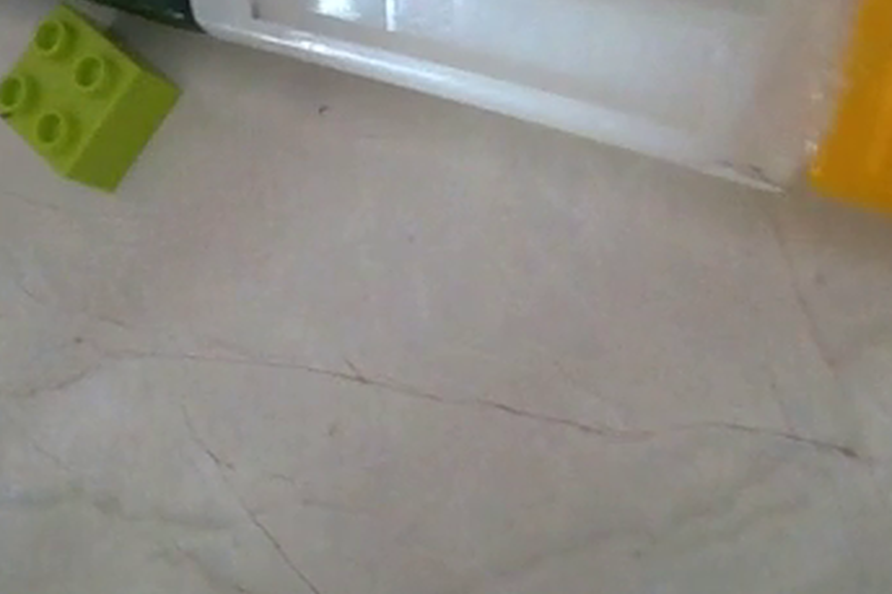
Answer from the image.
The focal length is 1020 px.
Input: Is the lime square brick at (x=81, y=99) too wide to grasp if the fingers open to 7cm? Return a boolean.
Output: False
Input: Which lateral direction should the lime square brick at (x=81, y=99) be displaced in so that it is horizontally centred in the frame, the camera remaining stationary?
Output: Right.
